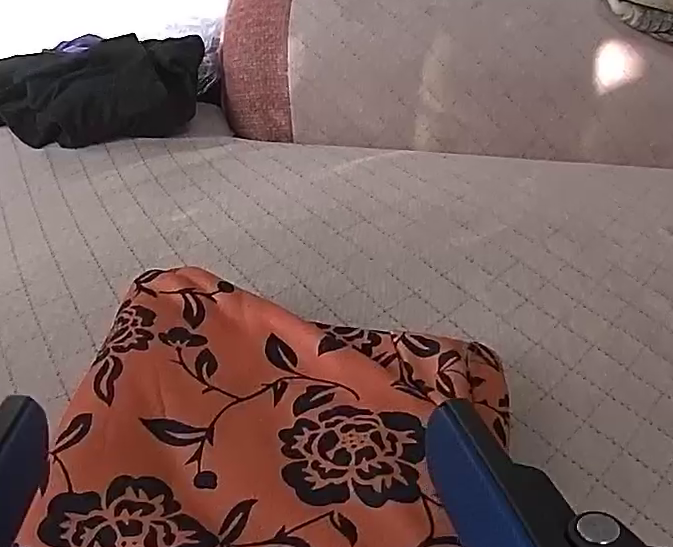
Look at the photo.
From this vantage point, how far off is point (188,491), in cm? 27
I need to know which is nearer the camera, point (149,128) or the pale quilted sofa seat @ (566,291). pale quilted sofa seat @ (566,291)
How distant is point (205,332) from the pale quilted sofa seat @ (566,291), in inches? 12
